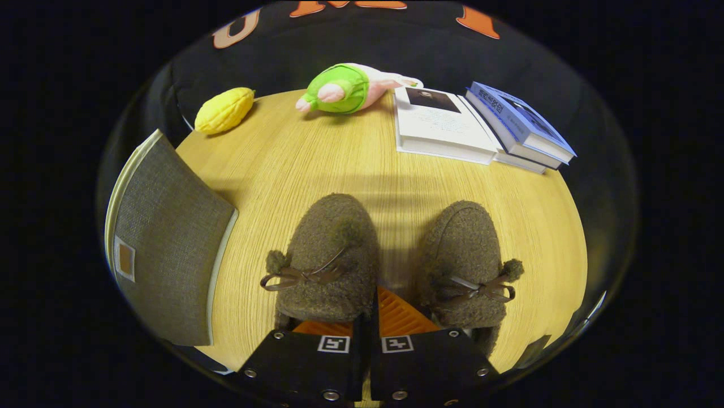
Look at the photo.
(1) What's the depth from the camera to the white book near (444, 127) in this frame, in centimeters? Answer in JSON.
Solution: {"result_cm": 26.3}
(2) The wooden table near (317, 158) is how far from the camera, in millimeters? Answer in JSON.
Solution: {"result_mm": 272}
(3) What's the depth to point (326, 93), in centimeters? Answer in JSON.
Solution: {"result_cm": 22.2}
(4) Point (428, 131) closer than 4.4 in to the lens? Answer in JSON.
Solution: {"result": false}
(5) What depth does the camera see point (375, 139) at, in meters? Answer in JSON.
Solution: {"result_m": 0.293}
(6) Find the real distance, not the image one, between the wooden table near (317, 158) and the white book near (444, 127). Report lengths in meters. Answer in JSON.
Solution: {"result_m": 0.218}
